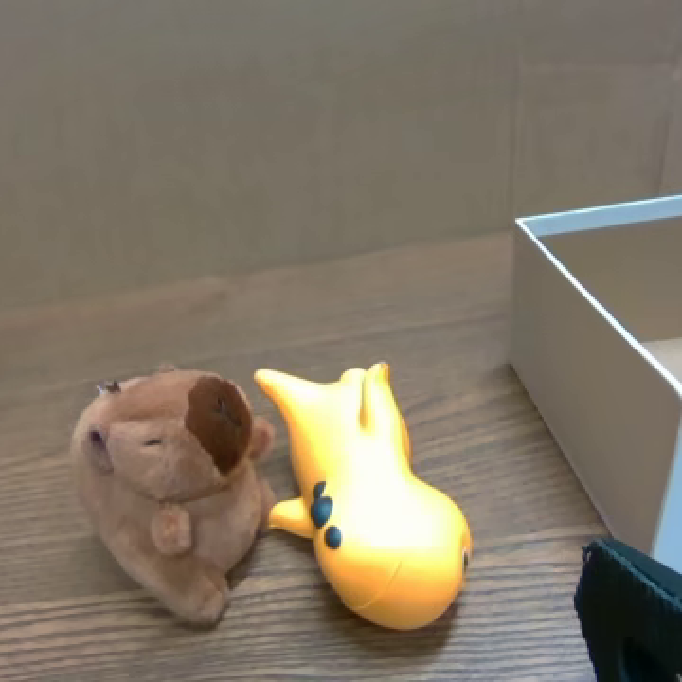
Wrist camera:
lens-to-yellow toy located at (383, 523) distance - 239 mm.
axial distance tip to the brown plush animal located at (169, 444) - 133 mm.
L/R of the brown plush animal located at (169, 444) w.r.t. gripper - Left.
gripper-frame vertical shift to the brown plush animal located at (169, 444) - 73 mm down.
